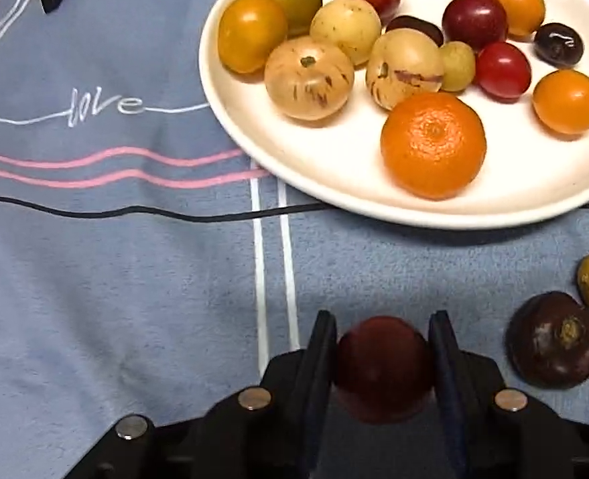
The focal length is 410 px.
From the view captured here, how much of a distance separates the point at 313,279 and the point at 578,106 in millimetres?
153

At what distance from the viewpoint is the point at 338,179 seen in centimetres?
17.9

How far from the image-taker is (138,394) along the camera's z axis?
161 mm

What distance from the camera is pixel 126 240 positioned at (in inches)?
7.60

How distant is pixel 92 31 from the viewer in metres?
0.27

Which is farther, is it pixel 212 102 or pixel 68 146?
pixel 68 146

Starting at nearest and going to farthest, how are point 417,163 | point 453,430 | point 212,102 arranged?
point 453,430, point 417,163, point 212,102

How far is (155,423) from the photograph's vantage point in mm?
155

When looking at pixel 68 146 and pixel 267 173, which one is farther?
pixel 68 146

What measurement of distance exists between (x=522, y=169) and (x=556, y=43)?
0.09m

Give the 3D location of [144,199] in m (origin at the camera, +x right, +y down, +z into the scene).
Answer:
(-0.077, -0.019, 0.199)

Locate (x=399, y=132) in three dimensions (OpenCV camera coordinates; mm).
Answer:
(41, -43, 157)

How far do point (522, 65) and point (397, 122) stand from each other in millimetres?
87

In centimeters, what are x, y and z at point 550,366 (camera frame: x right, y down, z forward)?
(9.5, 5.1, 13.0)

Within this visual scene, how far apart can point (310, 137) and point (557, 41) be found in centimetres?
16.0

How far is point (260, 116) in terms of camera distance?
7.70 inches

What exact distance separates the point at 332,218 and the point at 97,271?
0.392 feet

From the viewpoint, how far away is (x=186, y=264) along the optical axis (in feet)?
0.61

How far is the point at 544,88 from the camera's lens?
16.8cm

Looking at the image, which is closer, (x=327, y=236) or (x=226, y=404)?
(x=226, y=404)

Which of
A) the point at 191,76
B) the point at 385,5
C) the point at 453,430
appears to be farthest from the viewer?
the point at 191,76

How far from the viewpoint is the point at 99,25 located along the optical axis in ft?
0.90

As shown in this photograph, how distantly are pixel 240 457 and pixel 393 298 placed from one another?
11.7cm
